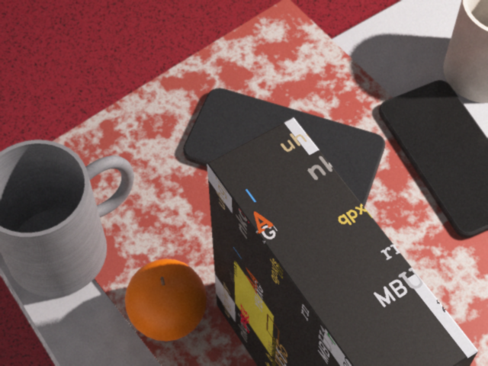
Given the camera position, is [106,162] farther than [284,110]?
No

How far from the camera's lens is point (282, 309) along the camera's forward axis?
1.925 feet

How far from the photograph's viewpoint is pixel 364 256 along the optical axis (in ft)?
1.794

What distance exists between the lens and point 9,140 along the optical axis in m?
1.575

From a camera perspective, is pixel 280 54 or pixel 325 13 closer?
pixel 280 54

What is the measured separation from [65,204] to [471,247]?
330 millimetres

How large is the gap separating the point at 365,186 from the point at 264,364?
0.181 m

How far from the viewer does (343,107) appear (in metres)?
0.855

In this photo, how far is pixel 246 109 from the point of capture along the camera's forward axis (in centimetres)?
84.4

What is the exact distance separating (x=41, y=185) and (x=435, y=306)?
358 mm

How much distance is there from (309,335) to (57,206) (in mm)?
311

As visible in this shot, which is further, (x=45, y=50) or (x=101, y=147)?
(x=45, y=50)

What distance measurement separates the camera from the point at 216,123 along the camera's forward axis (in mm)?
837

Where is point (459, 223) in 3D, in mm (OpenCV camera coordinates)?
(173, 33, 787)

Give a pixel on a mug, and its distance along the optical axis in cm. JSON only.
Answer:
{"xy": [44, 203], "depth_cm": 78.9}

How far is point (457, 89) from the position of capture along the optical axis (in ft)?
2.830

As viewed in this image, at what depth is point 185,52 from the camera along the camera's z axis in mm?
1665

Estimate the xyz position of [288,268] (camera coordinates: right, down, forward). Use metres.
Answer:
(0.025, 0.047, 0.543)
